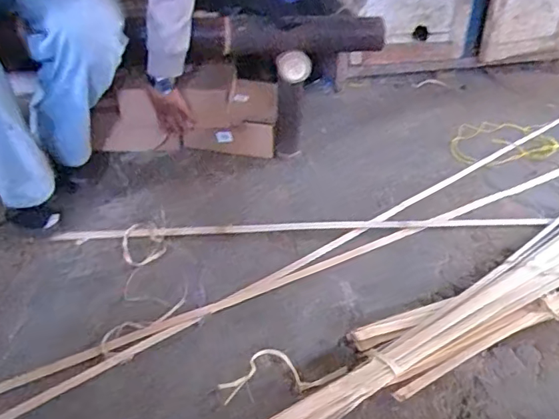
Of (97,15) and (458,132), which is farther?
(458,132)

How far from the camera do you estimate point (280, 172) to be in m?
1.32

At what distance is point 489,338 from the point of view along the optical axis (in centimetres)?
82.2

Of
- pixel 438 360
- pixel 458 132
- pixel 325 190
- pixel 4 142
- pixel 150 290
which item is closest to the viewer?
pixel 438 360

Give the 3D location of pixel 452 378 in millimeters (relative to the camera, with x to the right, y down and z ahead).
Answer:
(293, 285, 804)

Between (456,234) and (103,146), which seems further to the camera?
(103,146)

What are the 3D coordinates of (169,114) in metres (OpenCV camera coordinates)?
(-0.266, -0.233, 1.256)

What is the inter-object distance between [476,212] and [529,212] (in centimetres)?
13.6

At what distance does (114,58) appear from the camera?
3.534 feet

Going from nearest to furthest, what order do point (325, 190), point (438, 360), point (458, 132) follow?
point (438, 360)
point (325, 190)
point (458, 132)

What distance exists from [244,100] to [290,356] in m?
0.80

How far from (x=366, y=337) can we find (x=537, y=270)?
1.250 feet

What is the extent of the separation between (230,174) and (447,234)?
22.23 inches

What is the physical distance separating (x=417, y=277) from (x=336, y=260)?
0.17 metres

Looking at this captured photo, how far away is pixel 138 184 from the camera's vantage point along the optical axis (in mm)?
1253

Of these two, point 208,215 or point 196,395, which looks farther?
point 208,215

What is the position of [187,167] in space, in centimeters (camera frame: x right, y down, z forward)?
(-23.1, -10.7, 130.1)

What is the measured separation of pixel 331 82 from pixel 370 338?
96.5cm

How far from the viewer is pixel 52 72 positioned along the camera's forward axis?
1035mm

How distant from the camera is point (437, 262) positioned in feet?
3.37

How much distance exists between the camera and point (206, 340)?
2.894 feet

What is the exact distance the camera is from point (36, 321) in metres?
0.92

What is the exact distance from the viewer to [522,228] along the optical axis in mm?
1120
